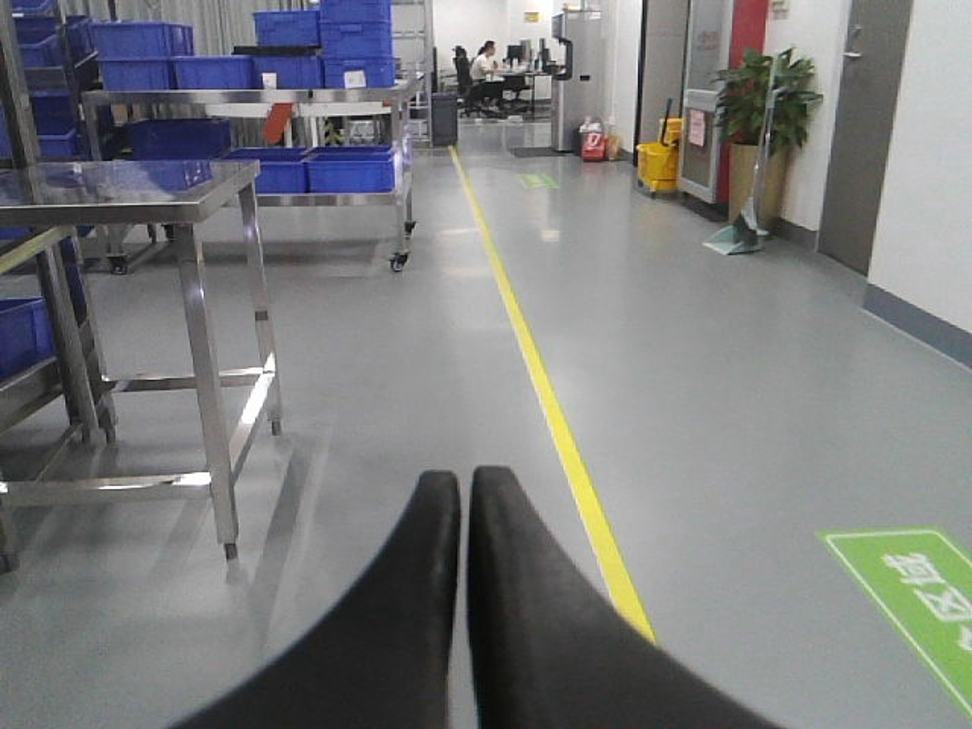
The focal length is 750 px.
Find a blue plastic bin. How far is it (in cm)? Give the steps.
Position in the image: (25, 325)
Edges: (27, 298), (27, 368)
Apparent span = 368 - 298 = 70 px
Physical span ~ 18.2 cm
Depth = focal length * physical span / apparent span = 750 * 18.2 / 70 = 195.0 cm
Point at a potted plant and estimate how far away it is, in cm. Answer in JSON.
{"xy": [754, 79], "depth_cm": 403.4}
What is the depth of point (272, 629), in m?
1.42
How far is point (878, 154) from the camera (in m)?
3.42
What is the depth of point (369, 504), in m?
1.80
